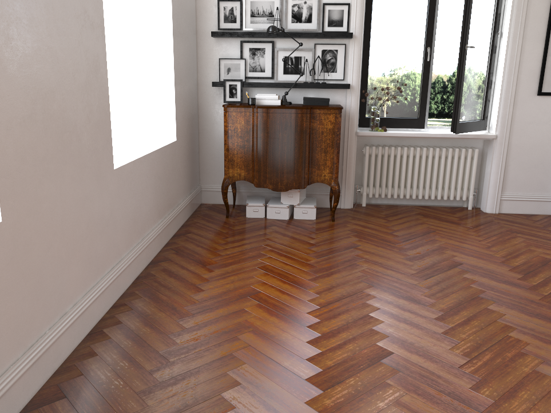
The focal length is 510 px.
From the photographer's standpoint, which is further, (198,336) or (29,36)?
(198,336)

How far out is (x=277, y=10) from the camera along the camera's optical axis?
5.52m

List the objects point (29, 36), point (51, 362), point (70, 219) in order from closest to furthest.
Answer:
point (29, 36) → point (51, 362) → point (70, 219)

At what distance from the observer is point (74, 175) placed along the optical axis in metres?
2.78

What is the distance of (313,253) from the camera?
4.45 m

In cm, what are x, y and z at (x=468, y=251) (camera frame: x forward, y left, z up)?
(456, -173, -41)

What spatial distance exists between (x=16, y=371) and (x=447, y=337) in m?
2.32

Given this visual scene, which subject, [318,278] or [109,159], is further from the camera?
[318,278]

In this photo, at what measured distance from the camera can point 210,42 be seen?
18.6 feet

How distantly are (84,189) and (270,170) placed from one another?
2.60m

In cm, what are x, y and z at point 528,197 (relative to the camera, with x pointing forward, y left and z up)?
(586, -291, 11)

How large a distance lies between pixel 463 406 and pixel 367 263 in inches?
75.1

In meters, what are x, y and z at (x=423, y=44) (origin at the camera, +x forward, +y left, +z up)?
(5.81, -1.67, 1.83)

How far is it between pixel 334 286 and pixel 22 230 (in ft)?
7.24

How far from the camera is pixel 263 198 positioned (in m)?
5.77

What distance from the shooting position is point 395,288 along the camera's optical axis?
3734 mm

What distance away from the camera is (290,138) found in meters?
5.18

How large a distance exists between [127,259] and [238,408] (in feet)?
5.46

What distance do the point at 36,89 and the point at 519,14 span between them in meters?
4.98

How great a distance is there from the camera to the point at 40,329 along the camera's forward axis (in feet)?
8.09

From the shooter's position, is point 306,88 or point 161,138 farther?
point 306,88

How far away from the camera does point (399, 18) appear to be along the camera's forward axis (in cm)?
576

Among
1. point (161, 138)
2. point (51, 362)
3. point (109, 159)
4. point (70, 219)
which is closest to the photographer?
point (51, 362)
